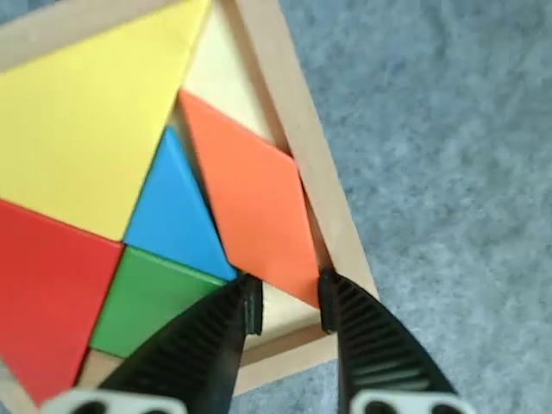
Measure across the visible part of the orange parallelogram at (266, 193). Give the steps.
Actual size ≈ 2.7 cm
Endpoints: (211, 210), (301, 184)
Size in pixels = √((301 - 211)² + (210 - 184)²) = 94 px
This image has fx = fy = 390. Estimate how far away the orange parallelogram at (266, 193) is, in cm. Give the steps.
Distance = focal length · actual size / size in pixels = 390 · 2.7 / 94 = 11.2 cm
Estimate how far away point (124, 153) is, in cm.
10.0
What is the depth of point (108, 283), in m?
0.112
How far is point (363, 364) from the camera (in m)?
0.085
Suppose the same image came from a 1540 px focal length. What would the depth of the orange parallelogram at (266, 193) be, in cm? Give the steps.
Distance = focal length · actual size / size in pixels = 1540 · 2.7 / 94 = 44.2 cm
